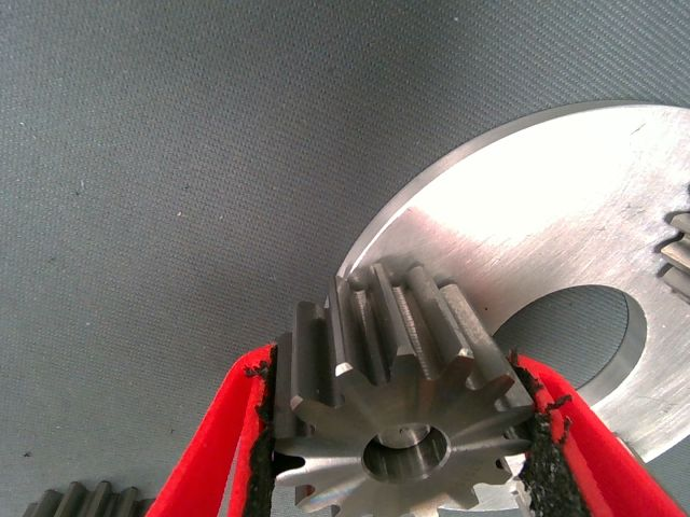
The camera is separated from the larger gear at (x=401, y=405) by 7.0 cm.
The surface at (x=205, y=445) sits 6.4 cm from the camera.
The picture puts the surface at (x=471, y=268) at a depth of 9.3 cm.
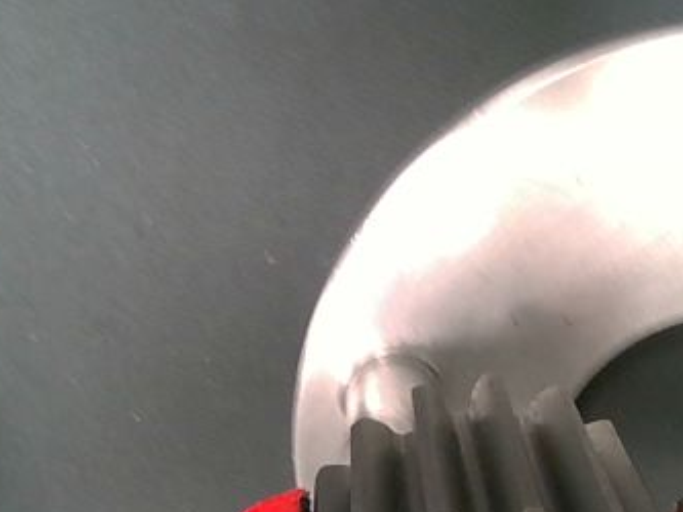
The camera is separated from the surface at (x=191, y=381) by 14.0 cm.
The bare peg at (x=386, y=386) sits 12.0 cm from the camera.
The picture puts the surface at (x=130, y=134) at a depth of 12.7 cm.
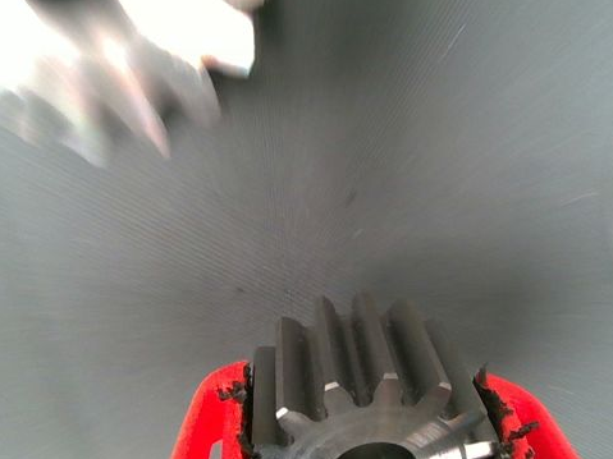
The camera is separated from the surface at (x=521, y=22) by 10.2 cm.
The surface at (x=465, y=123) sits 11.0 cm from the camera.
The picture puts the surface at (x=266, y=177) at a depth of 11.3 cm.
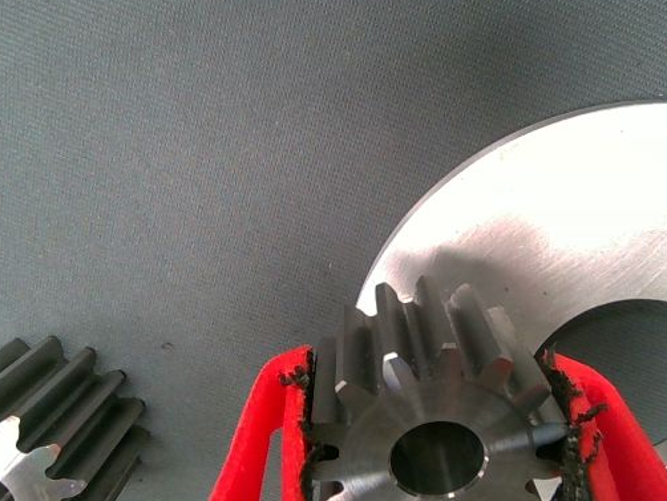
The camera is separated from the silver gear at (x=432, y=436) by 8.4 cm.
The surface at (x=80, y=334) sits 14.2 cm from the camera.
The picture puts the surface at (x=68, y=194) at a depth of 12.9 cm.
